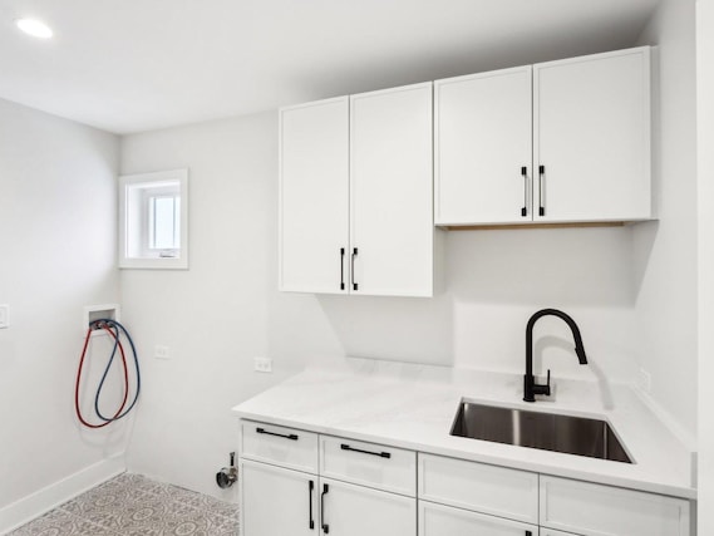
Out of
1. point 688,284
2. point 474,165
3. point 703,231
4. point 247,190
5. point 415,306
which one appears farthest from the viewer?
point 247,190

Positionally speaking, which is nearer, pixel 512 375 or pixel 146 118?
pixel 512 375

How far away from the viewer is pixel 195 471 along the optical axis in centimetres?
274

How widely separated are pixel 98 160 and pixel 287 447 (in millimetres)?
2403

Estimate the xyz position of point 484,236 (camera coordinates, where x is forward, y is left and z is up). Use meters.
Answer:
(2.06, -0.64, 0.16)

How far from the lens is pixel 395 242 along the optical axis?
1.86 meters

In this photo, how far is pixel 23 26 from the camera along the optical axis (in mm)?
1612

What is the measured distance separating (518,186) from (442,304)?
728mm

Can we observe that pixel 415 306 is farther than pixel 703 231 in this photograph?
Yes

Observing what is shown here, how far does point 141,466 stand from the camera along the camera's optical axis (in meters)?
2.94

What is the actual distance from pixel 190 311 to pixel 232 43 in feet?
5.62

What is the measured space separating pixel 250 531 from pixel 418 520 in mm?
795

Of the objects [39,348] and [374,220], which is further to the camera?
[39,348]

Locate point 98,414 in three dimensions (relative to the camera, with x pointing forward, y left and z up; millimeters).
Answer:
(2836, 1784, -1014)

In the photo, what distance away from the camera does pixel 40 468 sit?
2.51 meters

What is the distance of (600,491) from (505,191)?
3.61 feet

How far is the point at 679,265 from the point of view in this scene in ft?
4.41

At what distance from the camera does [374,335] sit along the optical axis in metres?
2.28

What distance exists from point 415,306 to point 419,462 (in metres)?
0.85

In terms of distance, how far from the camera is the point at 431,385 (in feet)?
6.93

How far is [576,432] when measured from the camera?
1.74m

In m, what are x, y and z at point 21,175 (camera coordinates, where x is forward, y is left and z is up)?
(2.39, 1.95, 0.54)

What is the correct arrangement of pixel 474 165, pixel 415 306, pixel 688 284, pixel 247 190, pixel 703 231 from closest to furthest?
pixel 703 231 < pixel 688 284 < pixel 474 165 < pixel 415 306 < pixel 247 190
